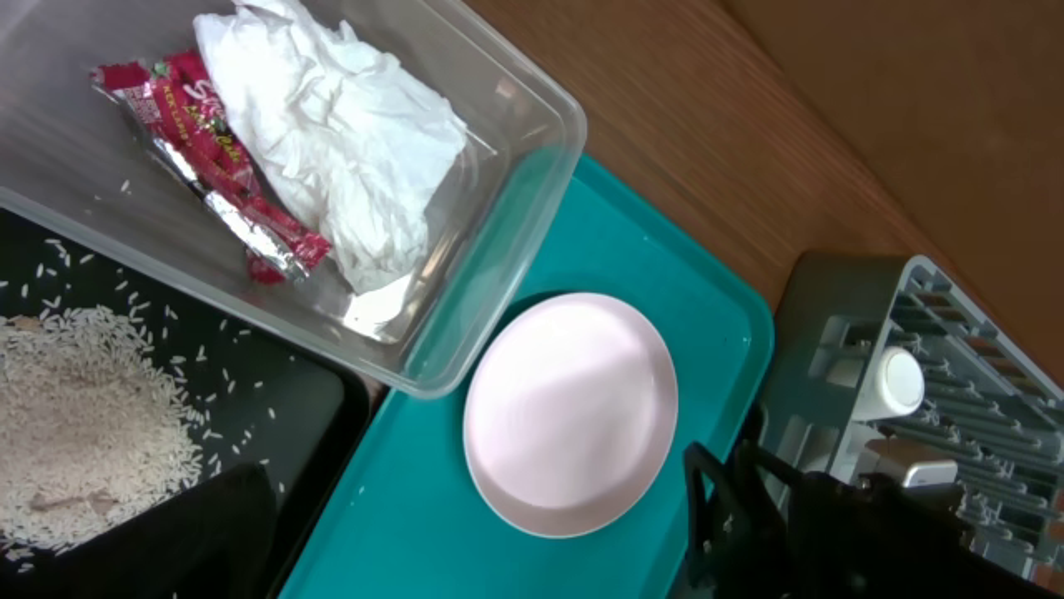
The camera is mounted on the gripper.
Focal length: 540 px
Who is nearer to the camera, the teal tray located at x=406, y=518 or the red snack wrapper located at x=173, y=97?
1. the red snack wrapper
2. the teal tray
1. the red snack wrapper
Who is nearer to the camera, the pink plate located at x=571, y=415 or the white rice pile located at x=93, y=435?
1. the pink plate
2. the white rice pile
2. the white rice pile
